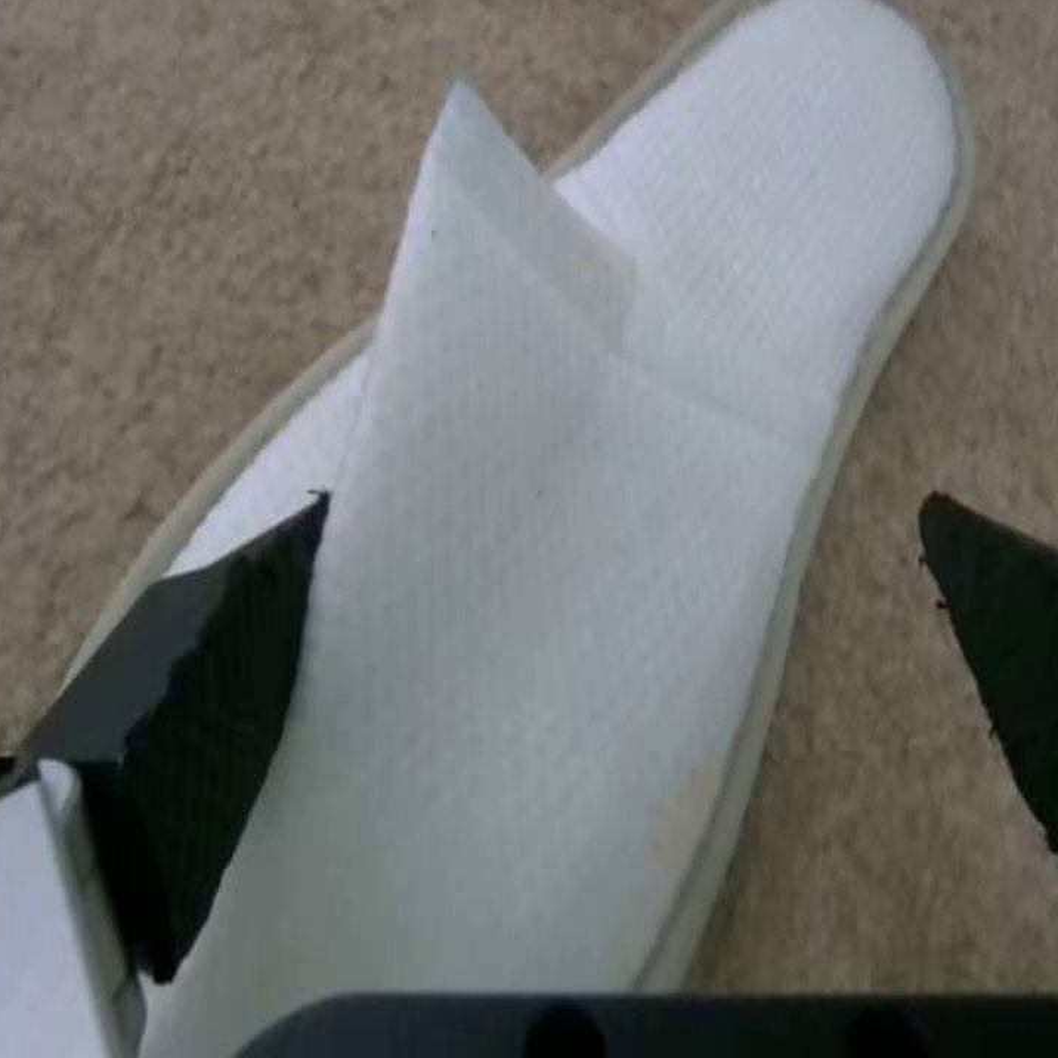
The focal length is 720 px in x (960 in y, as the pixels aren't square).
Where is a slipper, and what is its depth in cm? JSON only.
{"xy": [574, 585], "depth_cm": 13.2}
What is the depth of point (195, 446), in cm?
15.7
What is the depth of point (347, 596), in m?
0.117
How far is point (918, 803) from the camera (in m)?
0.153
